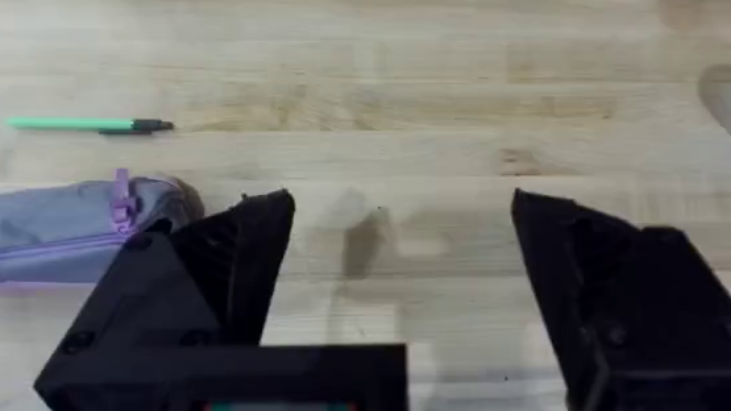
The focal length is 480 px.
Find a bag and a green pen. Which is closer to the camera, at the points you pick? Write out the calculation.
Bag: pixel (49, 232), depth: about 34.6 cm
Green pen: pixel (102, 125), depth: about 43.7 cm
Comparison: 34.6 < 43.7
Closer: bag
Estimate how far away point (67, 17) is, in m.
0.461
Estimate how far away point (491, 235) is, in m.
0.439
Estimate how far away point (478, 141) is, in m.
0.455
